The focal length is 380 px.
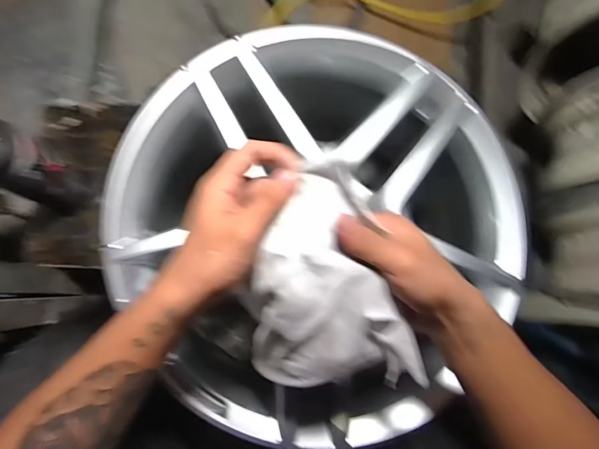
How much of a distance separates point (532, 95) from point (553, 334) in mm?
484

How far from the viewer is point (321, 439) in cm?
43.7

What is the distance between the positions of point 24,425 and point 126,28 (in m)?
1.01

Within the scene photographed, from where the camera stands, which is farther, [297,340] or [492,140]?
[492,140]

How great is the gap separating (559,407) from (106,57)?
106.1cm

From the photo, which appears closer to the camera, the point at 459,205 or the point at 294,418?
the point at 294,418

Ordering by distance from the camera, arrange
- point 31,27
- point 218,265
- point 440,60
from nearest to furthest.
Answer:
point 218,265 < point 31,27 < point 440,60

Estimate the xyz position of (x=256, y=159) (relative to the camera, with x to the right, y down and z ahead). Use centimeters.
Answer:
(-3.4, -5.1, 30.3)

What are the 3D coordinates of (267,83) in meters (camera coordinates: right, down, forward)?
(-0.040, -0.175, 0.483)

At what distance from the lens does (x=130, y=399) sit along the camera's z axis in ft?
0.94

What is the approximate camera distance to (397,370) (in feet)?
1.10

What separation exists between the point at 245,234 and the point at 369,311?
0.398 ft

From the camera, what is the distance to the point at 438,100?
0.51 m

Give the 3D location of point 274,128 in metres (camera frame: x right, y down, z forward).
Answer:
(-0.031, -0.118, 0.479)

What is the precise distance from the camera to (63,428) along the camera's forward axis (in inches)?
10.31

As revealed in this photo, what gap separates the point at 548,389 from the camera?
1.030 ft

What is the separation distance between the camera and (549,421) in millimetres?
311

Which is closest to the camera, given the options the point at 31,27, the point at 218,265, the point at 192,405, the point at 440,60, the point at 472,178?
the point at 218,265

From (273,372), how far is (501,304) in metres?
0.31

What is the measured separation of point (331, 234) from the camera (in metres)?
0.30

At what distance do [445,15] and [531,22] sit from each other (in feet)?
0.74

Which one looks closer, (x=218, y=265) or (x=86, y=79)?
(x=218, y=265)

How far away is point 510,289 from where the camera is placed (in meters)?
0.48
